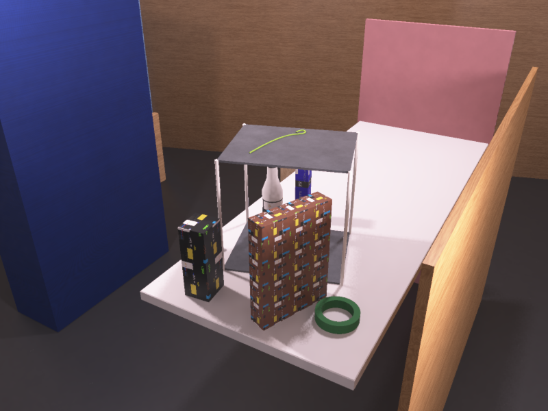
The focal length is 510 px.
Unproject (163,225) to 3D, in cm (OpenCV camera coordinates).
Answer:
(-60.9, 10.7, 280.6)

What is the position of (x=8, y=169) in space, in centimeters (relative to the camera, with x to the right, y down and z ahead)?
(-101.7, -13.8, 195.3)

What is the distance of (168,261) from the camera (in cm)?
282.4

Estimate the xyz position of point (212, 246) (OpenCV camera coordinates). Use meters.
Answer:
(-0.147, 0.099, 1.212)

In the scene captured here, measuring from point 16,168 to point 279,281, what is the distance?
131.6cm

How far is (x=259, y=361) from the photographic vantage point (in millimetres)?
2174

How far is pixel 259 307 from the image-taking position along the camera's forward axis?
114.7 cm

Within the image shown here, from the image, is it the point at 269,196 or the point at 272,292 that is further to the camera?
the point at 269,196

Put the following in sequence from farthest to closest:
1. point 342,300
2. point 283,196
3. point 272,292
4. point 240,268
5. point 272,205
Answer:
point 283,196 → point 272,205 → point 240,268 → point 342,300 → point 272,292

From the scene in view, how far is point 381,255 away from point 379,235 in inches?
4.30

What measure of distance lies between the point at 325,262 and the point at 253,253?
0.208 metres

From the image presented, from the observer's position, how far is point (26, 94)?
6.245ft

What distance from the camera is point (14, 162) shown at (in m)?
1.930

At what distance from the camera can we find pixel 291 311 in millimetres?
1205

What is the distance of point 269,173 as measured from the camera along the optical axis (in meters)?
1.437

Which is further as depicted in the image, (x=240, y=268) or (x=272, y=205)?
(x=272, y=205)

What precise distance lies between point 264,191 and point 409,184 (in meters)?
0.634

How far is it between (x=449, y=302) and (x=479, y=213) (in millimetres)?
272

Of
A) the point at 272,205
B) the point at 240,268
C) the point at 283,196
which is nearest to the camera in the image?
the point at 240,268

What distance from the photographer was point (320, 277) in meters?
1.226

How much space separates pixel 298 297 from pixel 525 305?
176.5 centimetres

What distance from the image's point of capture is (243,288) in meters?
1.305

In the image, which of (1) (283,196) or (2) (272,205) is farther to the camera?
(1) (283,196)
